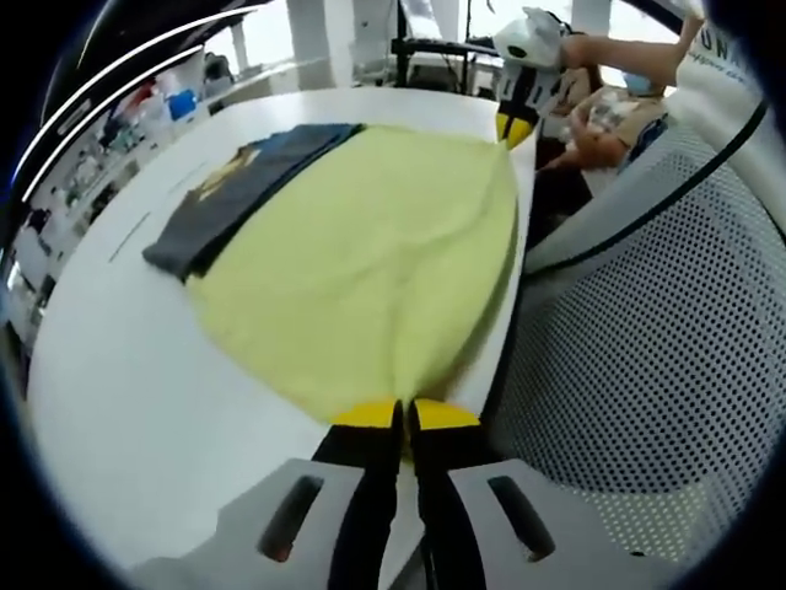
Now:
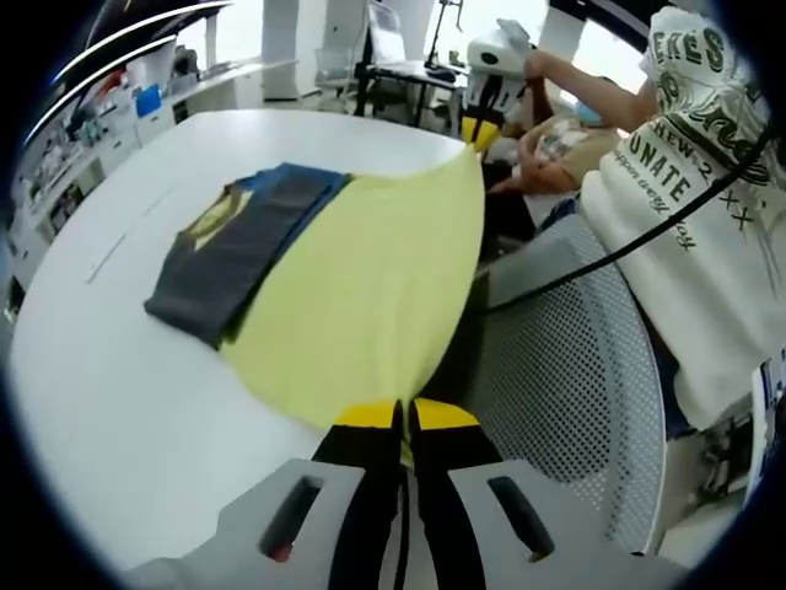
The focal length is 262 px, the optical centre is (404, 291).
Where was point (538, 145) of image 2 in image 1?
[590, 117]
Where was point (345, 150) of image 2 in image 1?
[387, 110]
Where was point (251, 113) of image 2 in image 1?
[285, 94]
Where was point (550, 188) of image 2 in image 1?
[608, 160]
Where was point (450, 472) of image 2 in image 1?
on the gripper
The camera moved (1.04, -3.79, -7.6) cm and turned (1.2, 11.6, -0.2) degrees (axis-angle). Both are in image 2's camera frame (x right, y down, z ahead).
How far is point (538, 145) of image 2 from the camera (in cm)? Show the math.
In image 1: (590, 117)
Lens distortion: too large to triangulate
Depth: about 82.7 cm
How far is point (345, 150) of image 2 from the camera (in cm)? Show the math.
In image 1: (387, 110)
Lens distortion: too large to triangulate
Depth: about 46.2 cm
